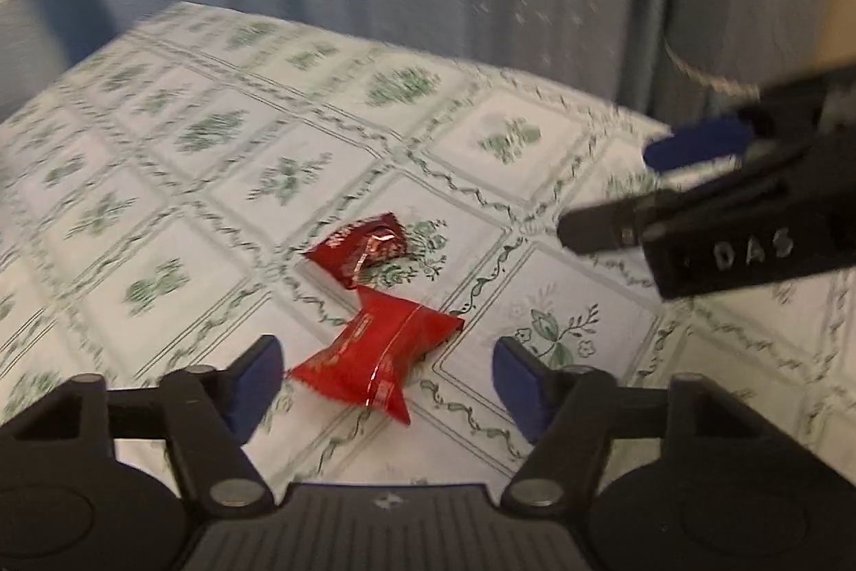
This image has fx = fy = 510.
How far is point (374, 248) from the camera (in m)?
0.242
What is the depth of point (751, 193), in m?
0.102
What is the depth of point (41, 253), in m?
0.285
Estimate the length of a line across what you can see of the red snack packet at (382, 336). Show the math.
Real span ≈ 4.7 cm
Opposite edges: (347, 402), (403, 299)
Apparent span = sqrt((403 - 347)^2 + (402 - 299)^2) = 117 px
